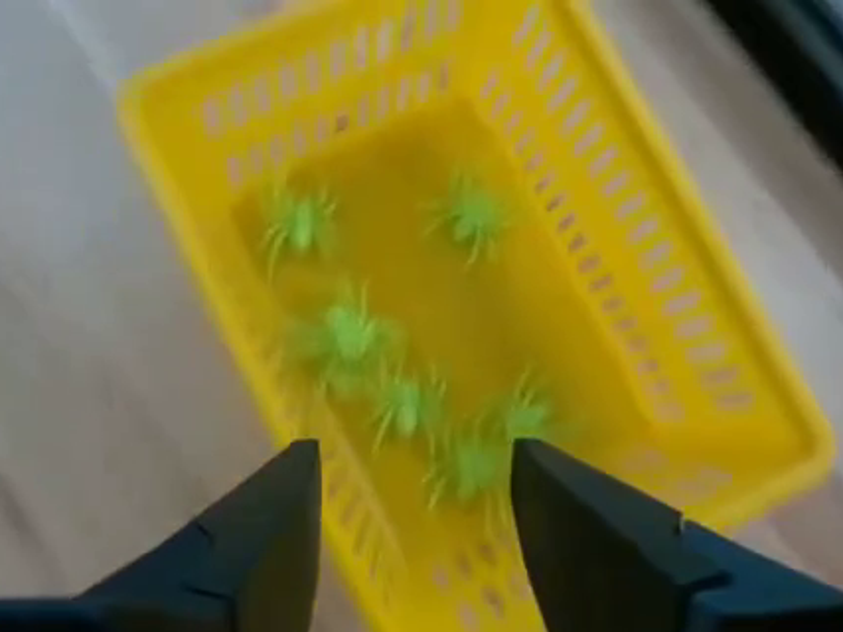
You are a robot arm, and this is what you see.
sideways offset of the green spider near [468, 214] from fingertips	Right: 0.022 m.
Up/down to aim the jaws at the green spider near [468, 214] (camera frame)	Up.
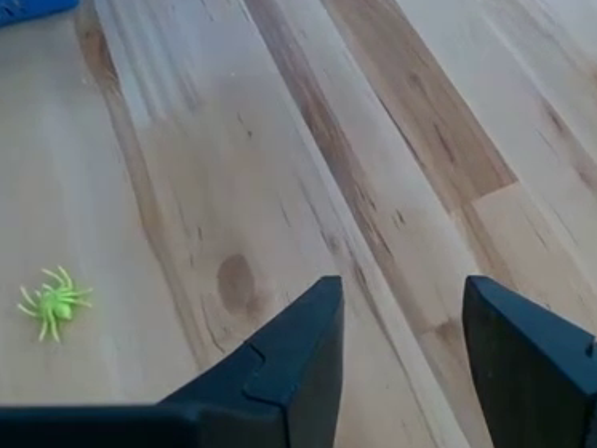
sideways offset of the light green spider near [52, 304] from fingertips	Left: 0.156 m.
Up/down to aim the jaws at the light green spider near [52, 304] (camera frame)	Down.
